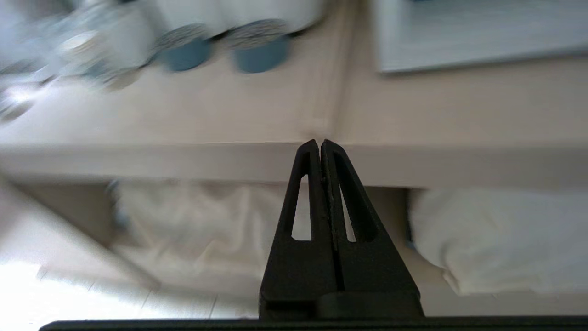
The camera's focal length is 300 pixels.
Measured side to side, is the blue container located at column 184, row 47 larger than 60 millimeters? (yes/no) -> Yes
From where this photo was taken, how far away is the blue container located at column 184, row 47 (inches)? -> The camera is 24.1 inches from the blue container located at column 184, row 47.
